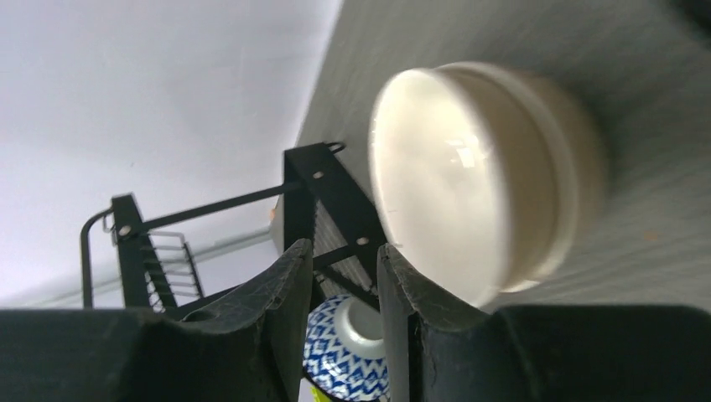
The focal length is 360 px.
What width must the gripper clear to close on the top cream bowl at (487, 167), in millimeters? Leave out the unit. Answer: 117
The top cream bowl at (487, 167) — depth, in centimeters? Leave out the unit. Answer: 12.9
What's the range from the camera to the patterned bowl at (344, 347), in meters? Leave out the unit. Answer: 0.342
